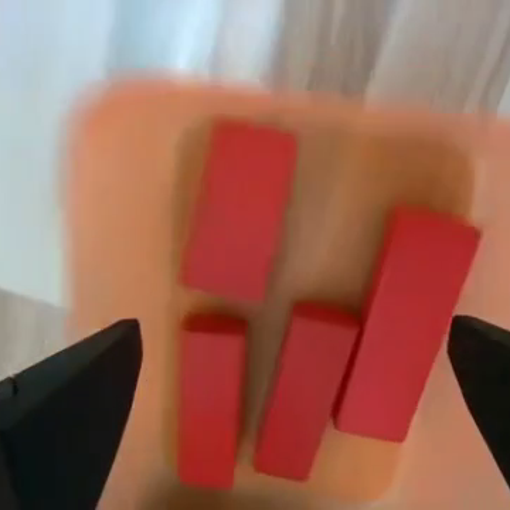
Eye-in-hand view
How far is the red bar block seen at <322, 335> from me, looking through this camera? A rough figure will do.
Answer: Approximately 16 centimetres
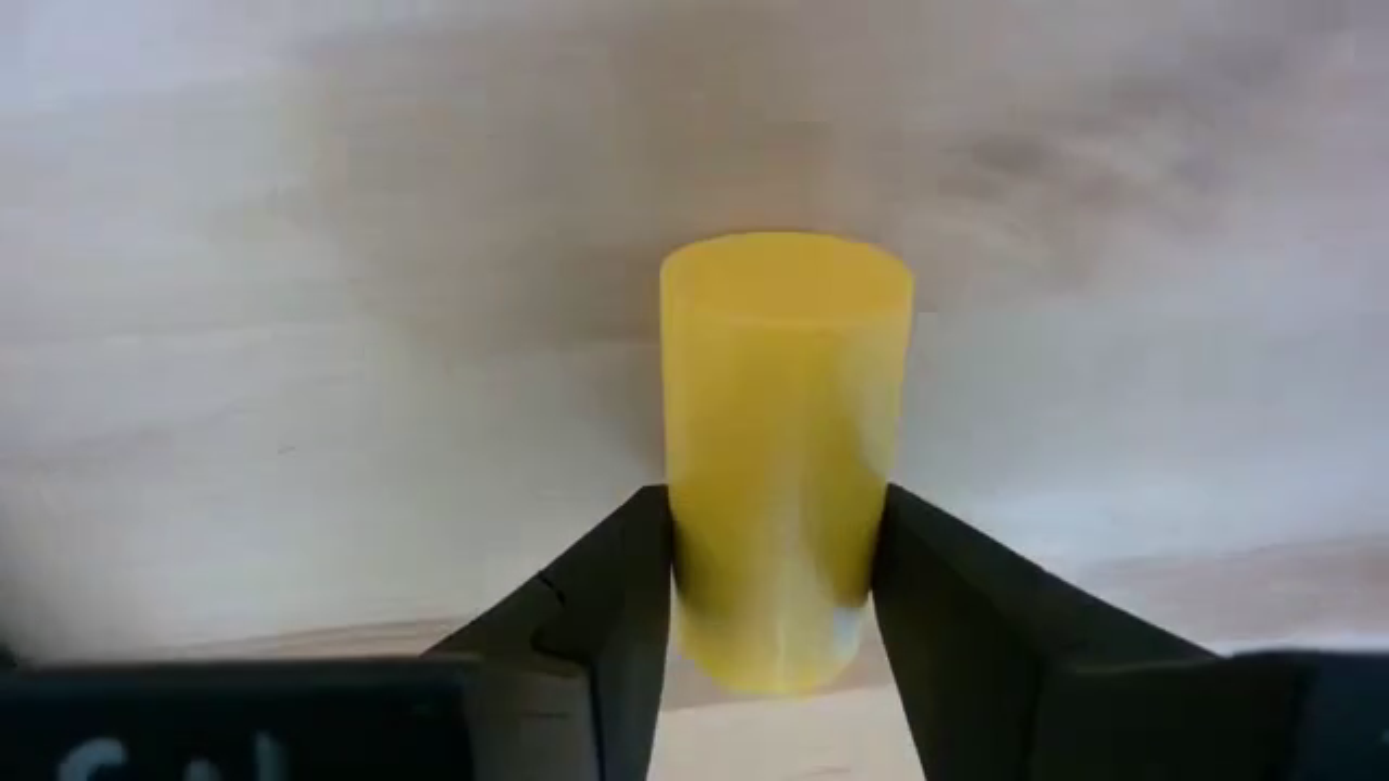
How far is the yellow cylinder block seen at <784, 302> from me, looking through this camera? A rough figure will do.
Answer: Approximately 8 centimetres
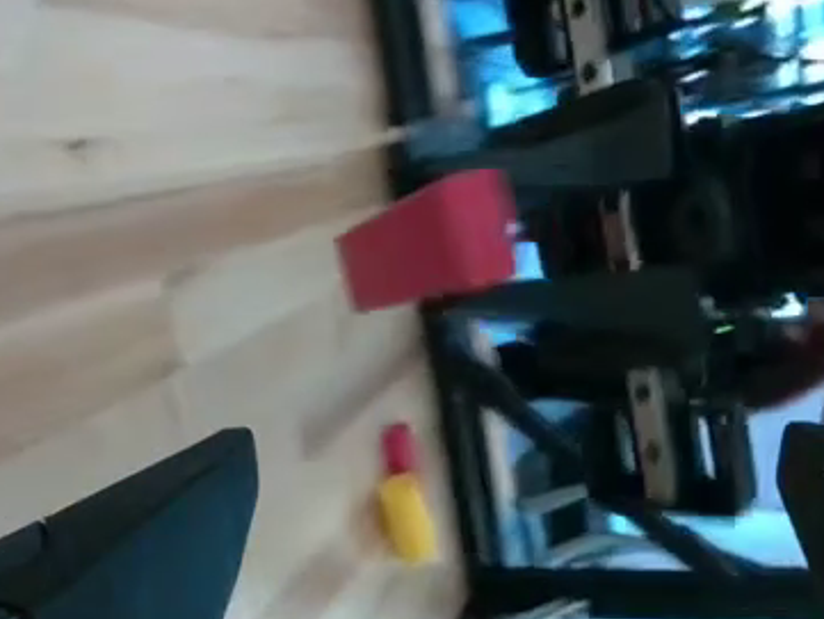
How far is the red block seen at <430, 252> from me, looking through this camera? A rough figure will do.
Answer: Approximately 17 centimetres
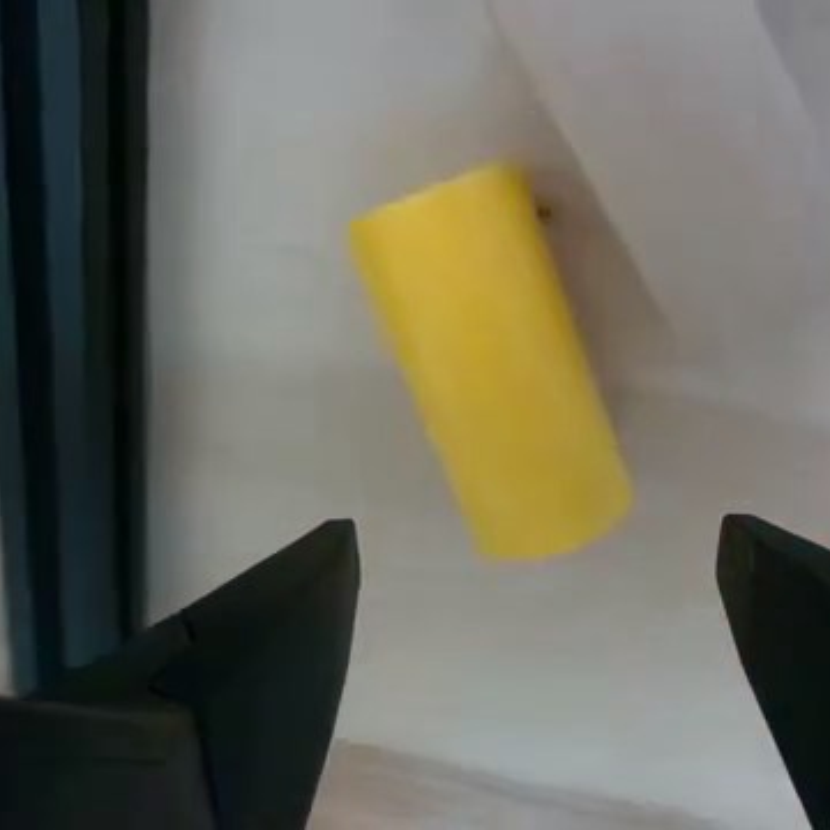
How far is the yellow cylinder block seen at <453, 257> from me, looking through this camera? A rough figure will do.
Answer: Approximately 11 centimetres
